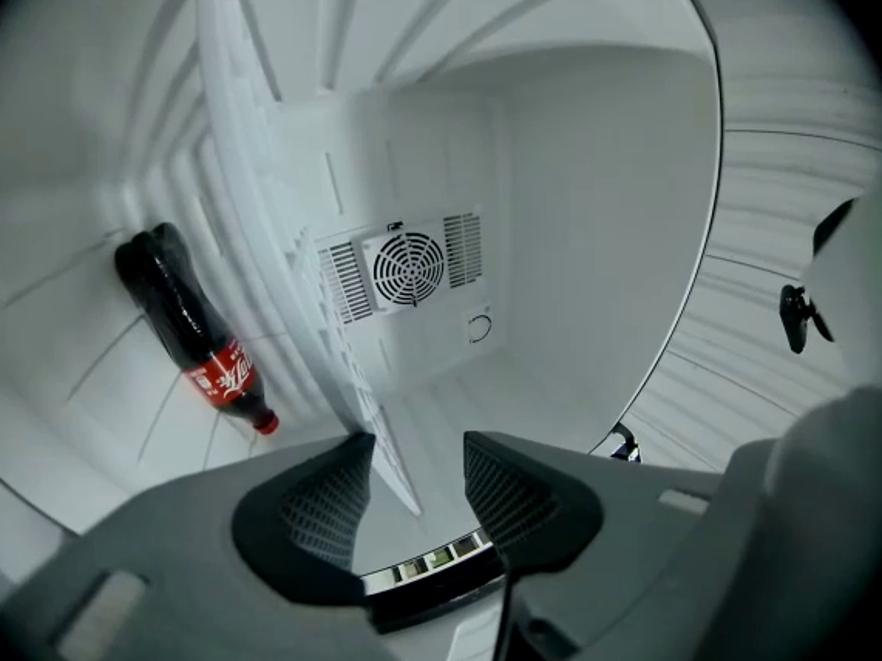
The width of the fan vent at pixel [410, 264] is 3.1 in.
